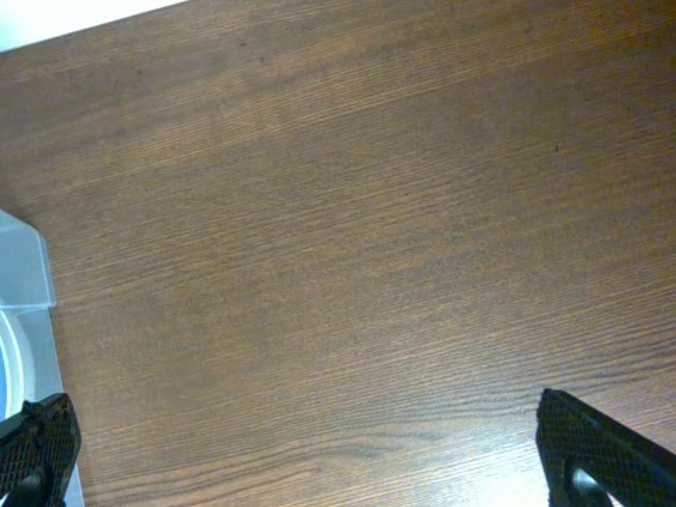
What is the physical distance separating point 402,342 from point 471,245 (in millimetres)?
97

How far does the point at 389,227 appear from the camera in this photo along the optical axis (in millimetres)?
380

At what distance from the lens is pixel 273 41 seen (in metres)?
0.401

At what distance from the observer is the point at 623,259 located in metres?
0.385

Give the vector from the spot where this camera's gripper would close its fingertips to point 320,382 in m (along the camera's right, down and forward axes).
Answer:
(-0.005, 0.066, 0.263)

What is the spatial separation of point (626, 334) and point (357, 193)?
0.237 meters

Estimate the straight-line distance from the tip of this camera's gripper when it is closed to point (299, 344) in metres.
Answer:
0.270

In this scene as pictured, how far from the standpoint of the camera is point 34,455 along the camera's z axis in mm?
78

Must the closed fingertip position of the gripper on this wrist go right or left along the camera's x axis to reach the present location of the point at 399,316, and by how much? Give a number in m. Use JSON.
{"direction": "right", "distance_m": 0.057}

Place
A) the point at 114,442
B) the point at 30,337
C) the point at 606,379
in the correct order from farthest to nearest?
the point at 606,379
the point at 114,442
the point at 30,337

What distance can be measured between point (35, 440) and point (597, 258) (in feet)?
1.325

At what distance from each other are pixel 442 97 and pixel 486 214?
10.7 cm

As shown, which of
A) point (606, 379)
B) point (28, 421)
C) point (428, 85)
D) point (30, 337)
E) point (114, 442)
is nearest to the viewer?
point (28, 421)

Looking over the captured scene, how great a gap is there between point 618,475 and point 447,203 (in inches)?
12.82

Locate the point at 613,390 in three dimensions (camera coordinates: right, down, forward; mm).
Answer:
(210, 105, 368)

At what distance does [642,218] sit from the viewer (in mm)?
391

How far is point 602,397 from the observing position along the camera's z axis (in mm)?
367

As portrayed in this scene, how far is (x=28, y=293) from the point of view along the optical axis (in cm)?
32.5

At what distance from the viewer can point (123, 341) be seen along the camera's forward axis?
0.354 m

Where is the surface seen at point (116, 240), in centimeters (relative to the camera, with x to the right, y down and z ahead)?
(-18.6, -1.1, 36.7)

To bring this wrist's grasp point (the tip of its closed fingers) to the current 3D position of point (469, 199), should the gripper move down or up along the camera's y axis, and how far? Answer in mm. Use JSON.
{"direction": "up", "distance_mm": 79}

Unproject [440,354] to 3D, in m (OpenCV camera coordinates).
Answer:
(0.079, 0.079, 0.366)

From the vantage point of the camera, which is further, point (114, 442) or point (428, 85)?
point (428, 85)

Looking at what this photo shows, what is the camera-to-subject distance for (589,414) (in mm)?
83

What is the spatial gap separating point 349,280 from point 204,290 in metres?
0.118

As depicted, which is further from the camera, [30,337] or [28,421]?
[30,337]
